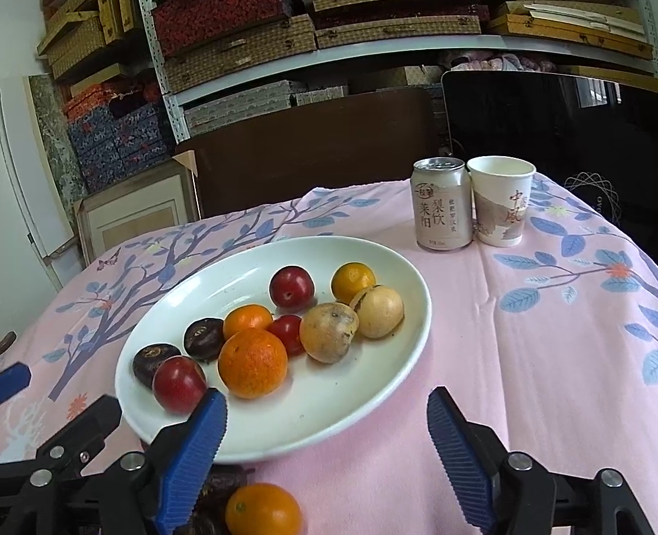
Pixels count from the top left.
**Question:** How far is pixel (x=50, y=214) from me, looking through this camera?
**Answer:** about 113.1 cm

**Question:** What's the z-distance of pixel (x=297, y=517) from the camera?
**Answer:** about 13.3 cm

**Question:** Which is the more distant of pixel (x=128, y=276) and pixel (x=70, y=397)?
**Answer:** pixel (x=128, y=276)

